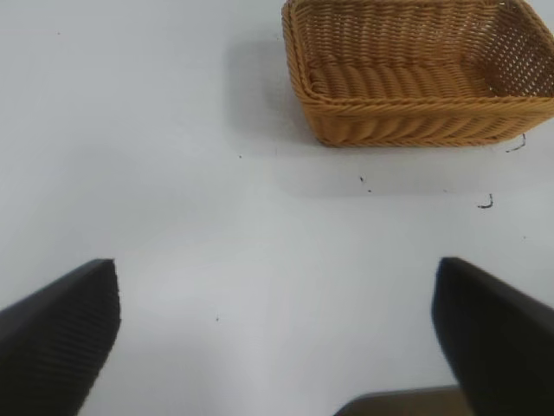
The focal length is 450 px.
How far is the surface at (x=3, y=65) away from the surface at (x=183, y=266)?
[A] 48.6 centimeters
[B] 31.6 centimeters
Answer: [B] 31.6 centimeters
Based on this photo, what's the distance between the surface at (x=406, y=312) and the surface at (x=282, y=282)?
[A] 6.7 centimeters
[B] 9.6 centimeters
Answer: [B] 9.6 centimeters
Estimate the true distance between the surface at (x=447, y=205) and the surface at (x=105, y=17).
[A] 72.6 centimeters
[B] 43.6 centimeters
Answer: [B] 43.6 centimeters
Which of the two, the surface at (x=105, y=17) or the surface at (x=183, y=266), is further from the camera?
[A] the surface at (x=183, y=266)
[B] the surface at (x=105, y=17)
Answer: [B] the surface at (x=105, y=17)
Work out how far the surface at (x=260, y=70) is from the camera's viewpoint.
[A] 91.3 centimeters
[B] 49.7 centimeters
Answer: [B] 49.7 centimeters
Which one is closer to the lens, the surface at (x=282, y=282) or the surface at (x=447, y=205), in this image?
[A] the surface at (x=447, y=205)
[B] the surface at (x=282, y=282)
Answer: [B] the surface at (x=282, y=282)
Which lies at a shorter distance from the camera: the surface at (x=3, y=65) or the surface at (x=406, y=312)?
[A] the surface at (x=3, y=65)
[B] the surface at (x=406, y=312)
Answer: [B] the surface at (x=406, y=312)
